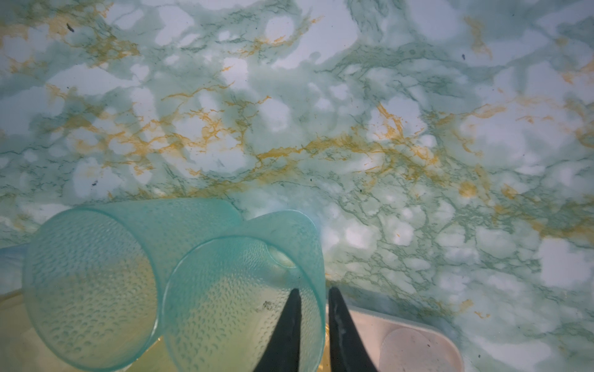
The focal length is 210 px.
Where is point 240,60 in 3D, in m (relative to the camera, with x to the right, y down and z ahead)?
(-0.072, -0.111, 0.205)

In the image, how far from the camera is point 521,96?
0.597ft

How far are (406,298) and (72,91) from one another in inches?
15.89

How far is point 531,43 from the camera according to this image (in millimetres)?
179

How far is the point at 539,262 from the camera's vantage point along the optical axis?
0.616ft

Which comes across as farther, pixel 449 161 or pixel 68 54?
pixel 68 54

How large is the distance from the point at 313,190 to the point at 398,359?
0.479 feet

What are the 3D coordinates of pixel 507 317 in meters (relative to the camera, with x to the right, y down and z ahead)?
(0.180, 0.120, 0.193)

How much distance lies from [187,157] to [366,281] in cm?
21.7

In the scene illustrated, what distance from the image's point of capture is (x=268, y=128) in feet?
0.677

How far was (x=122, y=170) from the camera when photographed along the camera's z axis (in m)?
0.225

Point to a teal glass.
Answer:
(244,306)

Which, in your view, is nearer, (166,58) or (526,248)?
(526,248)

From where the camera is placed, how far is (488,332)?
195 millimetres

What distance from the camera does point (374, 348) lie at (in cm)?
20.4

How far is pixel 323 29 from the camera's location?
7.71 inches

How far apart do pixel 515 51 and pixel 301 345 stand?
265 millimetres
